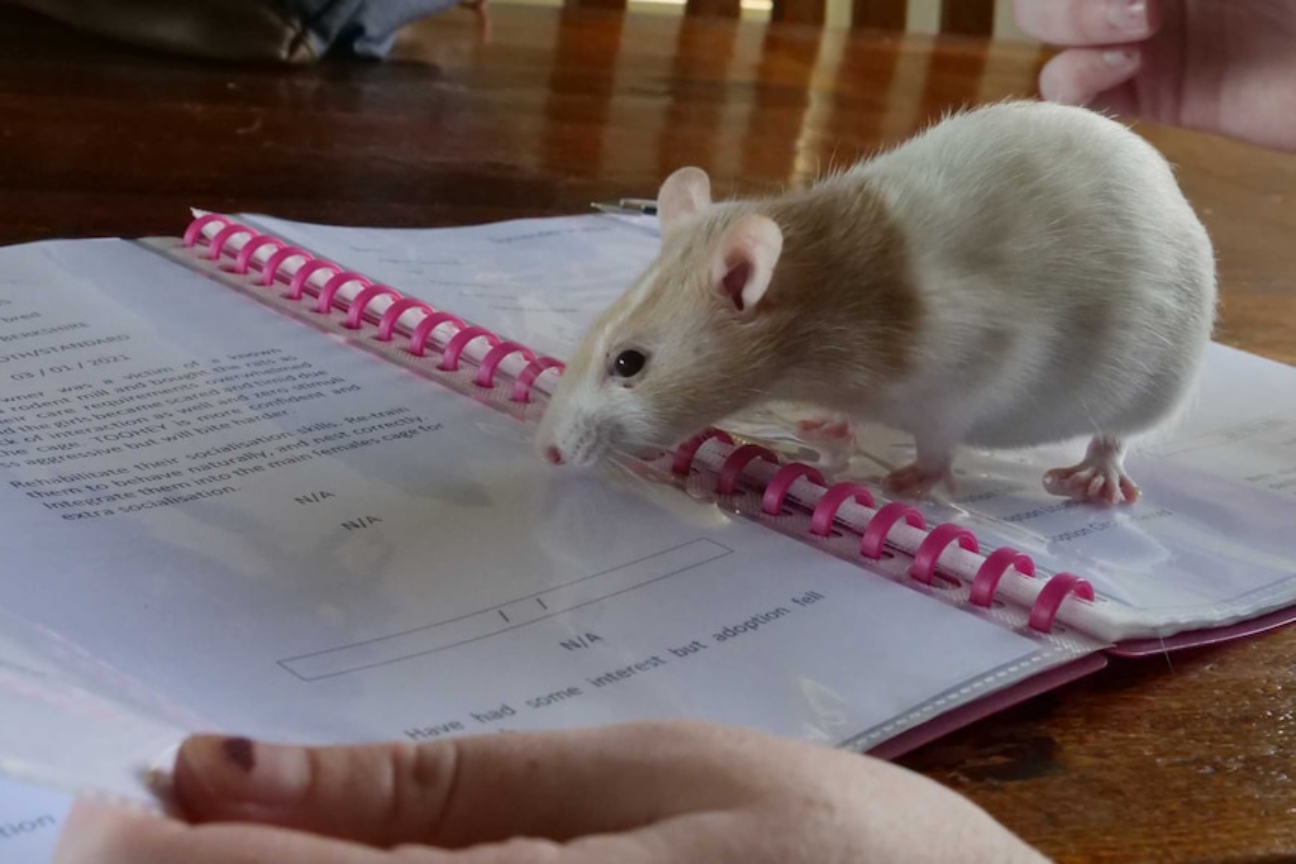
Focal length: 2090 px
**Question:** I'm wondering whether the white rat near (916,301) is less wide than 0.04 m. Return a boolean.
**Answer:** false

